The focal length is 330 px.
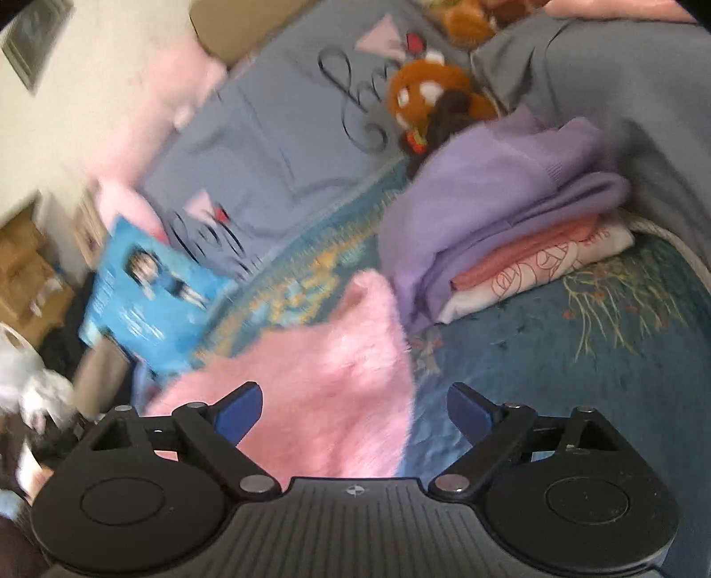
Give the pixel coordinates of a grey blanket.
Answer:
(622,98)

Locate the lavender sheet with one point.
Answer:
(276,147)

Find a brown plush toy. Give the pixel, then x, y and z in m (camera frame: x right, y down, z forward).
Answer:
[427,98], at (0.102, -0.302, 0.388)

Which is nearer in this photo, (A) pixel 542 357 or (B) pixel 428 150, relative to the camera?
(A) pixel 542 357

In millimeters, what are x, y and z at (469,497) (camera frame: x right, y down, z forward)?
(22, 35, 55)

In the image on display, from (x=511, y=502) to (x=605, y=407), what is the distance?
175mm

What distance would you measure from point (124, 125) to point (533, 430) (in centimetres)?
102.1

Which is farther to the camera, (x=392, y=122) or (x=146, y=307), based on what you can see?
(x=146, y=307)

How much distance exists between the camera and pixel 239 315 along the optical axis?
0.694m

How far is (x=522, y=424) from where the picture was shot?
76 mm

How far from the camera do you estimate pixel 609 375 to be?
17.2 cm

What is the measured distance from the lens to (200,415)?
0.269ft

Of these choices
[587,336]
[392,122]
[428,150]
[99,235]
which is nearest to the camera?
[587,336]

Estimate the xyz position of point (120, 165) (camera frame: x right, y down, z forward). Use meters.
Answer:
(-0.644, -0.412, 0.681)

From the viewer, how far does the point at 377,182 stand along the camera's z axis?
23.41 inches

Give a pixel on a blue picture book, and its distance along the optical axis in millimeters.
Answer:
[147,294], 725 millimeters

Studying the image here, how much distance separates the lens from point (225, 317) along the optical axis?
75.6 centimetres

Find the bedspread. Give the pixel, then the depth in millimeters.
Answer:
(556, 378), 198 millimeters

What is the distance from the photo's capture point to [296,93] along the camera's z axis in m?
0.539

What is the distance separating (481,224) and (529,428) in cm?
18.1

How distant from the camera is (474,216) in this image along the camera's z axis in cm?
22.6

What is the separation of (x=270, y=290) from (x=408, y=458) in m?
0.502
